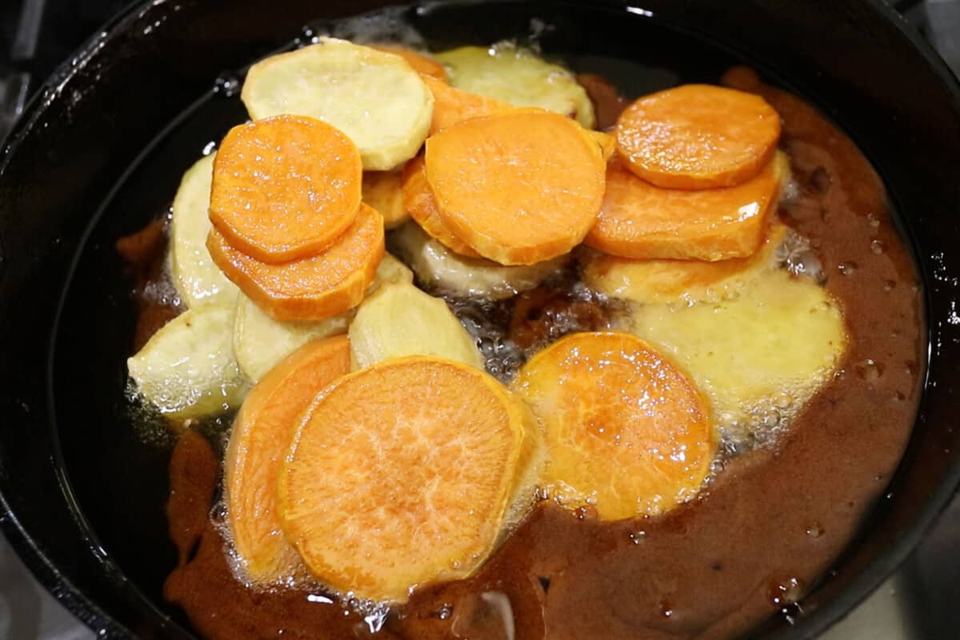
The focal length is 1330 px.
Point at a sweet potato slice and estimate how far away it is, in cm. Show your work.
Position in the image: (406, 475)
Edge pixels: (298, 550), (518, 398)
Span in the image = √((518 - 298)² + (550 - 398)²) = 267 px
True span ≈ 6.8 cm
Distance = focal length × true span / span in the image = 1330 × 6.8 / 267 = 33.9 cm
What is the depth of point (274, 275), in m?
0.363
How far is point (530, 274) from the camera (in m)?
0.389
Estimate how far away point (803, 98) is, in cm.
43.8
